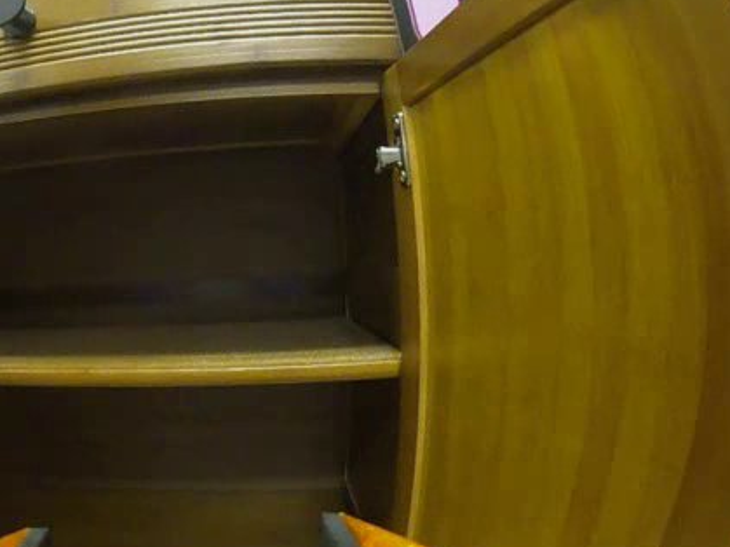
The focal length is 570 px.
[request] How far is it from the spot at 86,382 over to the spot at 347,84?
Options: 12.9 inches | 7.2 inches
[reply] 12.9 inches
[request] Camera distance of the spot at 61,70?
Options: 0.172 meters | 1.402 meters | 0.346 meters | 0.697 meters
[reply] 0.346 meters
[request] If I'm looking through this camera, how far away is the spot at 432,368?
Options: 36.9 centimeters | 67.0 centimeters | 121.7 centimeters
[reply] 36.9 centimeters
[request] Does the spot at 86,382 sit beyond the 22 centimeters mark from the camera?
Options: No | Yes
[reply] Yes
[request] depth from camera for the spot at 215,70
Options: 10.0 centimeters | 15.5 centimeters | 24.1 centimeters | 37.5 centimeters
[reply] 37.5 centimeters
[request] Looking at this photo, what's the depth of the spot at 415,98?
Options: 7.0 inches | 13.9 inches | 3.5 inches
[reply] 13.9 inches
